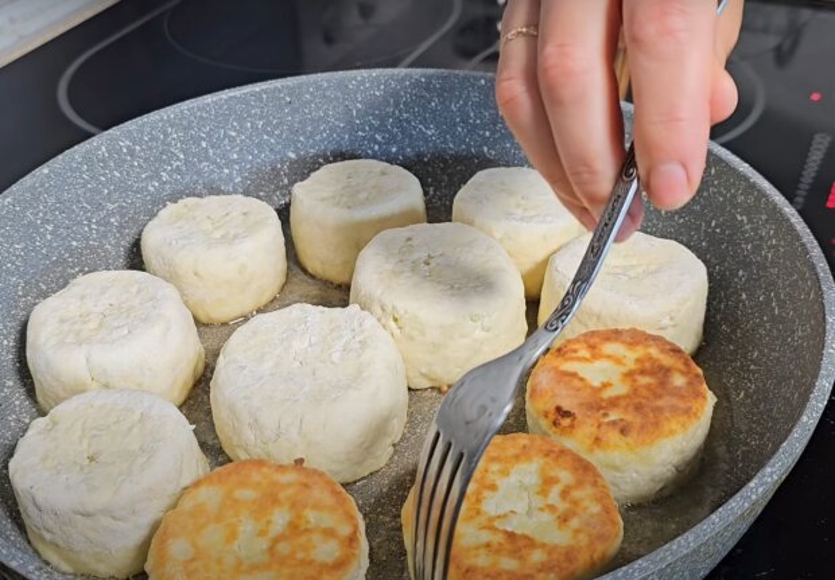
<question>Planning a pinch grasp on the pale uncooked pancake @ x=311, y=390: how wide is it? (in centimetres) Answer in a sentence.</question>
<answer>The real width of the pale uncooked pancake @ x=311, y=390 is roughly 5.8 centimetres.</answer>
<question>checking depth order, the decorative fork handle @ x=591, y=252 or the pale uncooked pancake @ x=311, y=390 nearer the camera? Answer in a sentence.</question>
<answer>The nearer to the camera, of the decorative fork handle @ x=591, y=252 and the pale uncooked pancake @ x=311, y=390, is the decorative fork handle.</answer>
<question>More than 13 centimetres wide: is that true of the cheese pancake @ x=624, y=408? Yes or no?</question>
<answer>No</answer>
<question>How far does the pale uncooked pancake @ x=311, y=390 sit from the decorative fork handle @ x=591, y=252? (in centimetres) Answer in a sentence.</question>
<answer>Measured point to point, the decorative fork handle @ x=591, y=252 and the pale uncooked pancake @ x=311, y=390 are 10.1 centimetres apart.</answer>
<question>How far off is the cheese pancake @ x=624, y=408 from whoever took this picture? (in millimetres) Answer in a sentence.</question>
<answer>In this image, the depth of the cheese pancake @ x=624, y=408 is roughly 405 millimetres.</answer>
